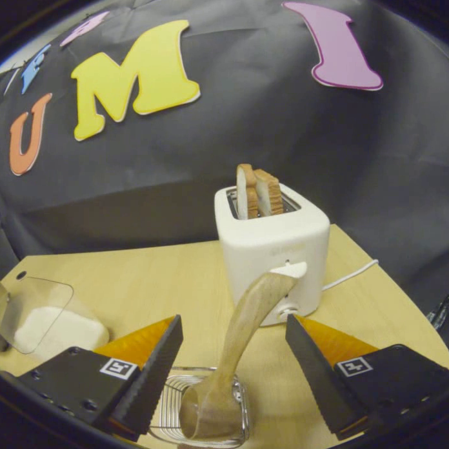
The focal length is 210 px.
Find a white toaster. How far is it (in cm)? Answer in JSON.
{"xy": [280, 240], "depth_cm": 19.2}
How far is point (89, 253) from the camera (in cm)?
56.0
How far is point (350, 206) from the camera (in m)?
0.435
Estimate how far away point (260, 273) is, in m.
0.205
